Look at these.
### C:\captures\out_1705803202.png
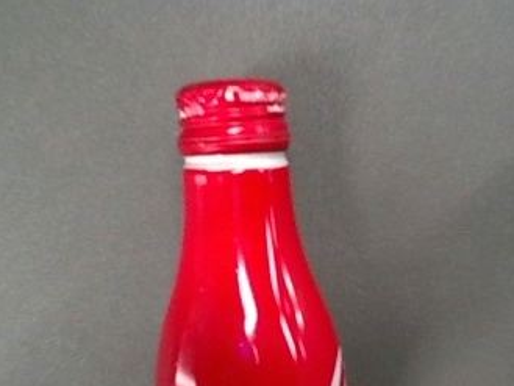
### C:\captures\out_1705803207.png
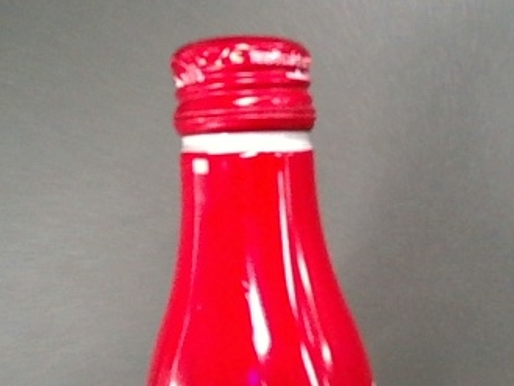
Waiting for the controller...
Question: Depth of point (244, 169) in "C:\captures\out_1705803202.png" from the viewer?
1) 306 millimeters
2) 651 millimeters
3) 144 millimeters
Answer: 3

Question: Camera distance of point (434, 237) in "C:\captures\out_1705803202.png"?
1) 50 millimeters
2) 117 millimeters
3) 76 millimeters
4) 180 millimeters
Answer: 4

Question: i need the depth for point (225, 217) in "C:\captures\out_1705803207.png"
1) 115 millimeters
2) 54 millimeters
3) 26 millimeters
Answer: 1

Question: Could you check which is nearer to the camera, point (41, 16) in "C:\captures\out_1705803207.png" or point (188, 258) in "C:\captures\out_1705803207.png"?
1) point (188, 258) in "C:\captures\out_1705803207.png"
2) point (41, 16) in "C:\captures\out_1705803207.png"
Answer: 1

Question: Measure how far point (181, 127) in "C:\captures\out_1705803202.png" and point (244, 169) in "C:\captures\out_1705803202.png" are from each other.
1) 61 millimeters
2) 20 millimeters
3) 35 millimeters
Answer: 2

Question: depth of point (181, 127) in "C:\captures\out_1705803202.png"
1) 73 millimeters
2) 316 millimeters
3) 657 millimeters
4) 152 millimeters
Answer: 4

